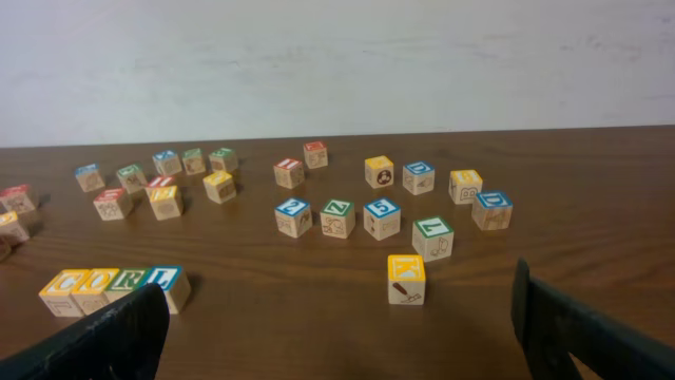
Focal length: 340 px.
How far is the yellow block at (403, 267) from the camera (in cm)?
28.2
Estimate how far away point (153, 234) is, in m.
0.416
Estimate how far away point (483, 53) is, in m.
0.524
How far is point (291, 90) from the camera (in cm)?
58.3
